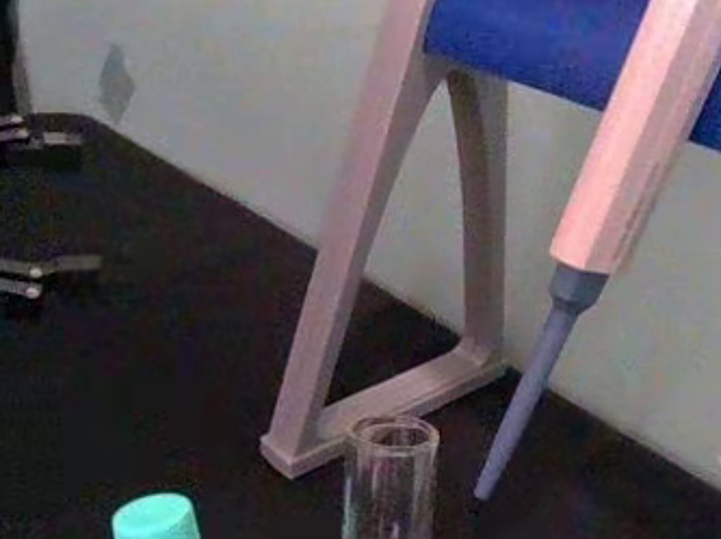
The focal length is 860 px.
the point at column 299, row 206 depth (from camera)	651 mm
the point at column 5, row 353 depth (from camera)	489 mm
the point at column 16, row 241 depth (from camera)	621 mm
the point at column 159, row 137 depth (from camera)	779 mm
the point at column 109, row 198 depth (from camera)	692 mm
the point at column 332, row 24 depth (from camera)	575 mm
